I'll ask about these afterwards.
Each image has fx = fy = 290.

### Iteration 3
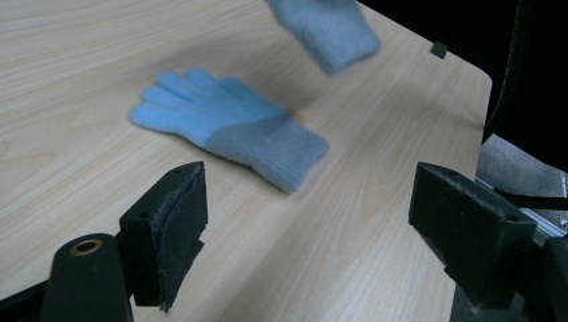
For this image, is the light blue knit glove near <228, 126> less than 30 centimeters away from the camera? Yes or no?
yes
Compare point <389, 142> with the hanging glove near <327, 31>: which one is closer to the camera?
the hanging glove near <327, 31>
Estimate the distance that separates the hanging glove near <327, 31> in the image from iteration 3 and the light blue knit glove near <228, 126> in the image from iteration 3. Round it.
approx. 9 centimeters
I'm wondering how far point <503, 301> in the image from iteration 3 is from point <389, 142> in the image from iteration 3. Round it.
approx. 19 centimeters

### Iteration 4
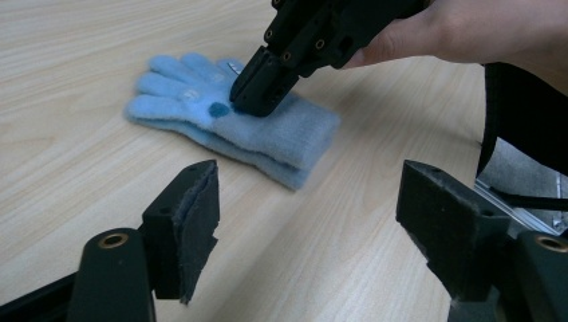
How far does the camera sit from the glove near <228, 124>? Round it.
approx. 18 centimeters

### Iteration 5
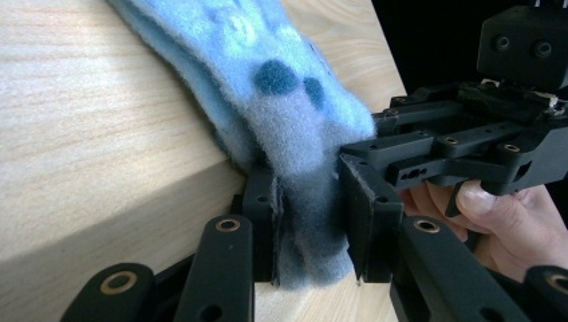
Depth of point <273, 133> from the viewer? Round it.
approx. 9 centimeters
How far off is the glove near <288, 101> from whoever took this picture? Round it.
approx. 10 centimeters
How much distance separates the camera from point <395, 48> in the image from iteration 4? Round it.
approx. 16 centimeters
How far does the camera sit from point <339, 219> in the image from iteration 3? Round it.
approx. 19 centimeters

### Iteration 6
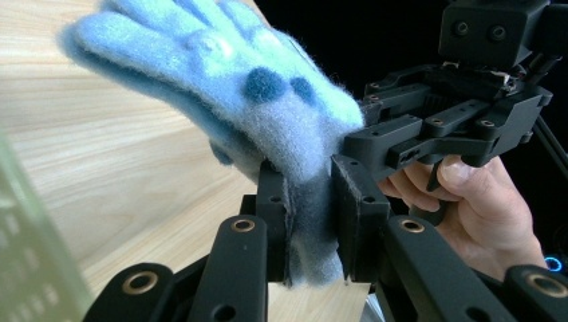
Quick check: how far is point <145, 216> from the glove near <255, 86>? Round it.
approx. 18 centimeters
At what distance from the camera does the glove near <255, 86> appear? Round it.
approx. 8 centimeters
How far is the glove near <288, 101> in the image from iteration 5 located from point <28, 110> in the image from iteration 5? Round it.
approx. 7 centimeters
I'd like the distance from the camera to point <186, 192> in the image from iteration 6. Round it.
approx. 26 centimeters
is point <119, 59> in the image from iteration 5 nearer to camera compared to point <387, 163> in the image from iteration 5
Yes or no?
yes
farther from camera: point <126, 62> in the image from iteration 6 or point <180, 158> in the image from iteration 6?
point <180, 158> in the image from iteration 6
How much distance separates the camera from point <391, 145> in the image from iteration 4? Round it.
approx. 24 centimeters
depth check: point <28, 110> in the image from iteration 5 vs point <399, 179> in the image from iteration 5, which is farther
point <399, 179> in the image from iteration 5
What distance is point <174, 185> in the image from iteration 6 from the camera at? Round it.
approx. 25 centimeters
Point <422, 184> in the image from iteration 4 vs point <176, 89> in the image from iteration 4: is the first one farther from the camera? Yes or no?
no
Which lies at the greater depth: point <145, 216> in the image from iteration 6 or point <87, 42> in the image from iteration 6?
point <145, 216> in the image from iteration 6
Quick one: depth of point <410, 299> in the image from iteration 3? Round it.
approx. 17 centimeters
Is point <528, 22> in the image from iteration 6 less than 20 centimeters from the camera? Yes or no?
yes
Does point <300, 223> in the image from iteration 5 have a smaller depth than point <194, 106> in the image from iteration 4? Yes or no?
yes
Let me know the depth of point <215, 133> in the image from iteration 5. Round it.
approx. 10 centimeters
